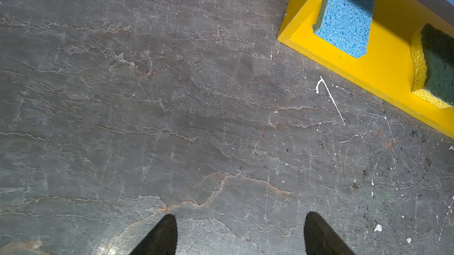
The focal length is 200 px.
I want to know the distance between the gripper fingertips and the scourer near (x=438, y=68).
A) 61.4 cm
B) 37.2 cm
B
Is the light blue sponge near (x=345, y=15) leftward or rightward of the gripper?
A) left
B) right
B
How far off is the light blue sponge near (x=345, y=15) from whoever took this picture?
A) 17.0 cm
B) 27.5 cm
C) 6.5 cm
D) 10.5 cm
B
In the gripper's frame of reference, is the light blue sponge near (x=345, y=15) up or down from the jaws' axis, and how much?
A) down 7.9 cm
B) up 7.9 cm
B
